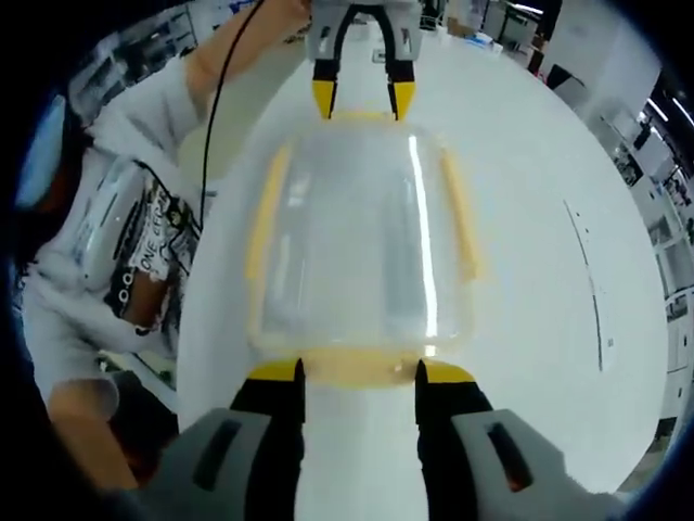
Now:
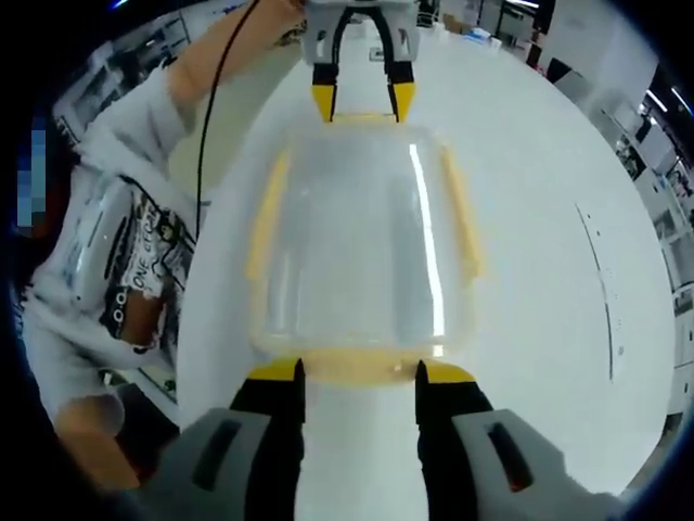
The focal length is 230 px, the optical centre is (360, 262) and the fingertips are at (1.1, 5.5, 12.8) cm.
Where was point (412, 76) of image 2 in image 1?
[413, 75]
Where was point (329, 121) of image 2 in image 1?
[327, 117]
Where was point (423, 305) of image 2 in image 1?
[419, 306]
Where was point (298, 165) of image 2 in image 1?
[298, 161]
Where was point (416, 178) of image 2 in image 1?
[415, 178]
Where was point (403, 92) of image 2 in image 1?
[403, 91]
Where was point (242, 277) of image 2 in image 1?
[242, 276]
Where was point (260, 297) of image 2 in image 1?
[259, 296]
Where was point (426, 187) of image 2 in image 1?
[425, 187]
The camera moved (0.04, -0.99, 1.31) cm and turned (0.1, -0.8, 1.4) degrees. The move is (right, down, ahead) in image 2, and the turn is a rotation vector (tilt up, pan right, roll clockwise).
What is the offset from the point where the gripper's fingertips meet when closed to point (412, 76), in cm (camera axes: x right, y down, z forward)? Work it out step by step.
In image 1: (413, 75)
Lens distortion: too large to triangulate
Depth ≈ 15.0 cm
Right of the camera ≈ 4.6 cm
Down from the camera ≈ -16.6 cm
From the fingertips = (right, down, depth) - fingertips = (4.6, -16.6, 15.0) - (1.1, 5.5, 12.8) = (3.5, -22.1, 2.2) cm
If I closed now, would that point be between the fingertips? no
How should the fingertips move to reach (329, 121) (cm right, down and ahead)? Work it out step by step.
In image 1: (327, 117)
Lens distortion: too large to triangulate
Depth ≈ 18.8 cm
Right of the camera ≈ -3.0 cm
Down from the camera ≈ -13.6 cm
From the fingertips = (right, down, depth) - fingertips = (-3.0, -13.6, 18.8) - (1.1, 5.5, 12.8) = (-4.1, -19.1, 6.0) cm
If I closed now, would that point be between the fingertips? no
